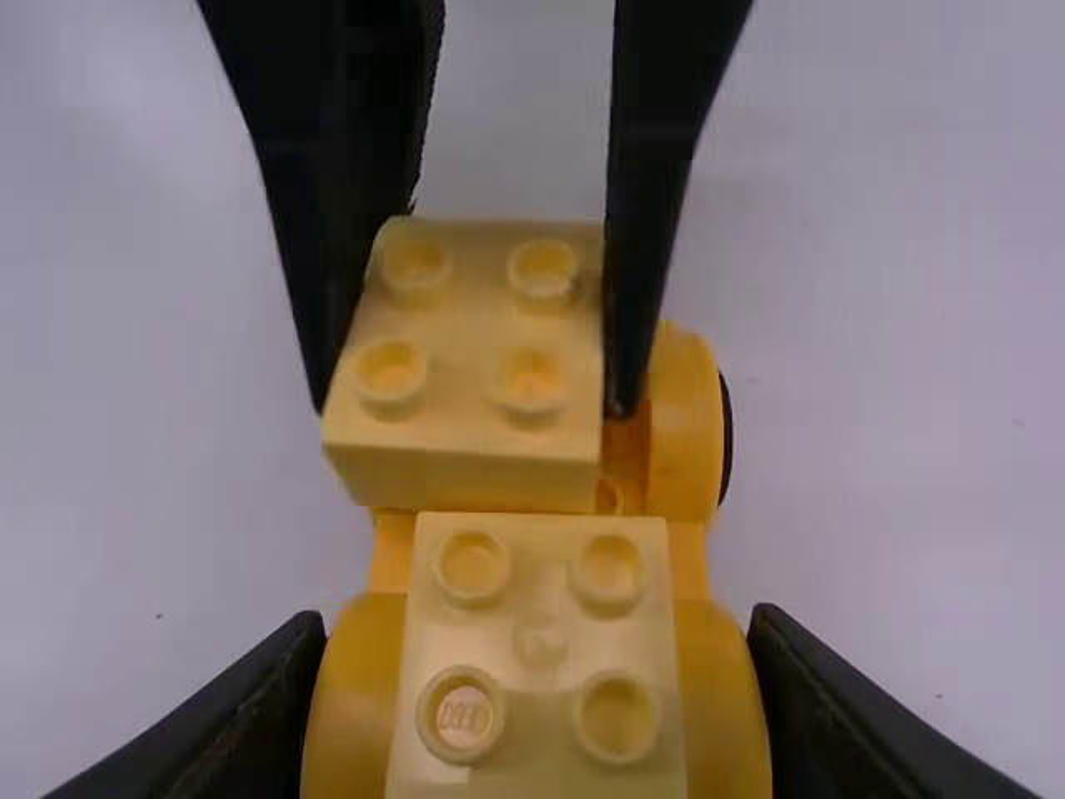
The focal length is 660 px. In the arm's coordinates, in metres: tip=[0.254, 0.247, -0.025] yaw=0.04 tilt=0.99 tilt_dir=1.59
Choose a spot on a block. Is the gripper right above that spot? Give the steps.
Block: at (463, 406)
Where the gripper would land: (539, 646)
Gap right in the image ≈ -0.010 m
Gap up in the image ≈ 0.021 m
Image right, in the arm's axes = (cos(yaw), sin(yaw)) = (cos(0.04), sin(0.04)) = (0.999, 0.040)
Image up, in the arm's axes = (-sin(yaw), cos(yaw)) = (-0.040, 0.999)
Move = gap right × image right + gap up × image up = -0.010 × (0.999, 0.040) + 0.021 × (-0.040, 0.999) = (-0.011, 0.021) m
New position = tip + move = (0.254, 0.247) + (-0.011, 0.021) = (0.243, 0.268) m
Length of the move = √((-0.011)² + 0.021²) = 0.024 m
Lined up (within 0.02 m)? 0.024 ≥ 0.02, so no
